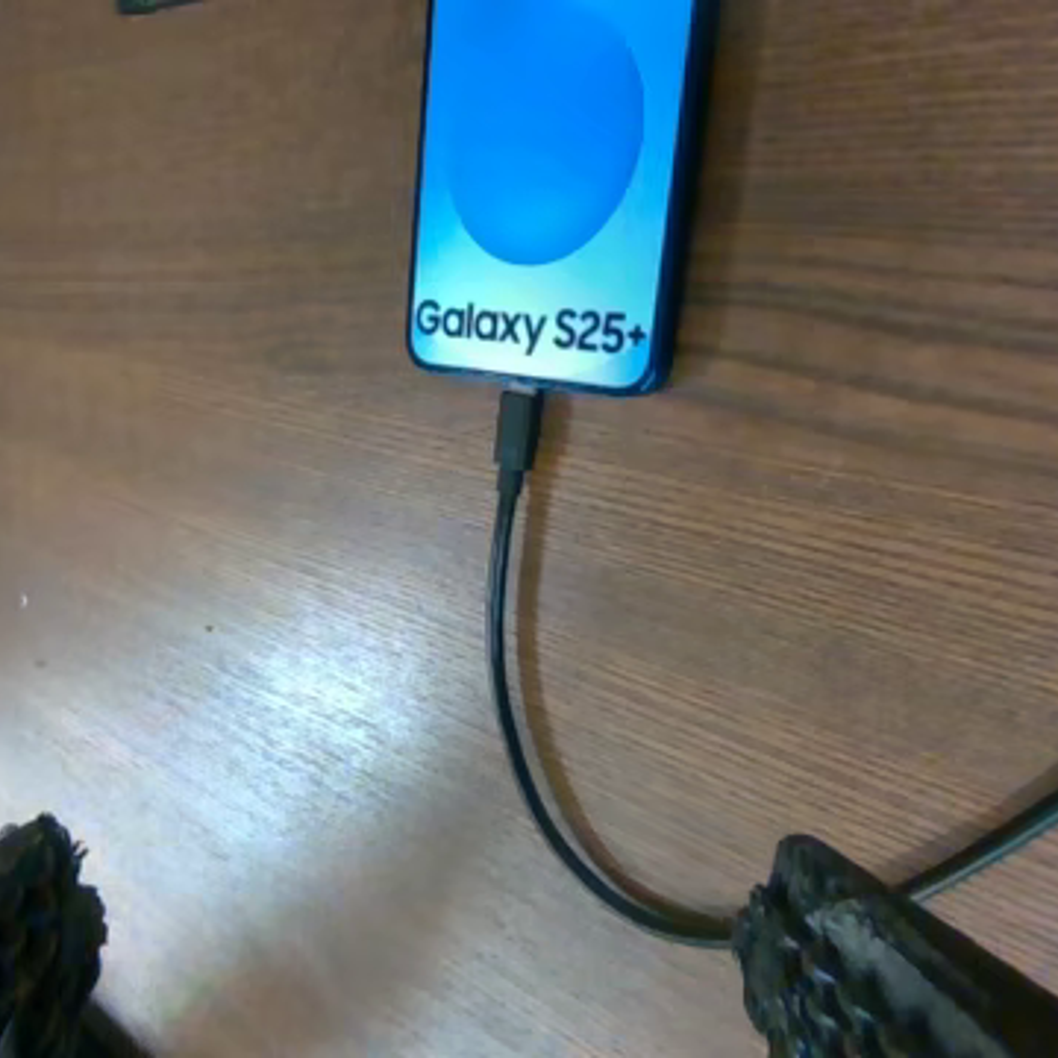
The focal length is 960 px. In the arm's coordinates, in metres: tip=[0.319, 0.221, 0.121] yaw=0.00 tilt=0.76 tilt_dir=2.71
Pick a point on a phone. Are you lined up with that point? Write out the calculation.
Phone: at (565, 77)
Going straight down, the gripper lands at: (856, 634)
Offset right in the image ≈ -0.063 m
Offset up in the image ≈ 0.116 m
Image right, in the arm's axes = (cos(yaw), sin(yaw)) = (cos(0.00), sin(0.00)) = (1.000, 0.000)
Image up, in the arm's axes = (-sin(yaw), cos(yaw)) = (0.000, 1.000)
Move = offset right × image right + offset up × image up = -0.063 × (1.000, 0.000) + 0.116 × (0.000, 1.000) = (-0.063, 0.116) m
New position = tip + move = (0.319, 0.221) + (-0.063, 0.116) = (0.256, 0.337) m
Distance to move = √((-0.063)² + 0.116²) = 0.132 m
Lined up (within 0.02 m)? 0.132 ≥ 0.02, so no
